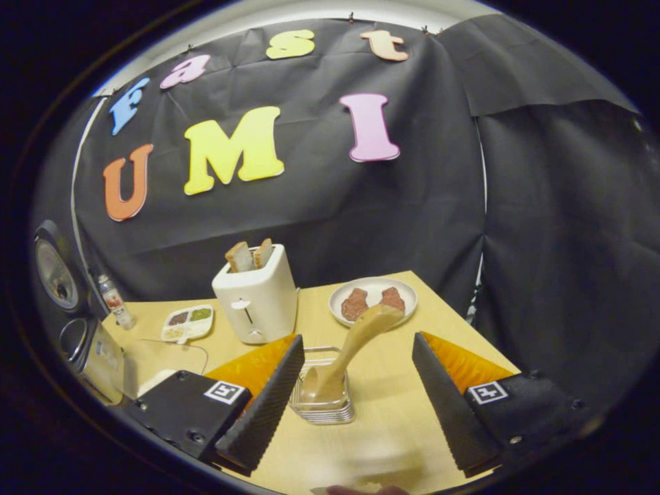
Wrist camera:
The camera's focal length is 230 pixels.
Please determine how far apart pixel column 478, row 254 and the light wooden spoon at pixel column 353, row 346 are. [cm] 80.5
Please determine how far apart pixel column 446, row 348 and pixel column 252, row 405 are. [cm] 10.8
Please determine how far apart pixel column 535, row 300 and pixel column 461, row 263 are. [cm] 35.1
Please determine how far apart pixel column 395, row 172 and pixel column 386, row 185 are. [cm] 6.3
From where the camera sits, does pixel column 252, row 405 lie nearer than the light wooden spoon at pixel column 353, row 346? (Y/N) Y.
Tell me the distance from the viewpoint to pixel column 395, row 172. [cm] 67.5
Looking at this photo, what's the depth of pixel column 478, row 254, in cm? 74.5
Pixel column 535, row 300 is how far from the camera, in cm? 49.2
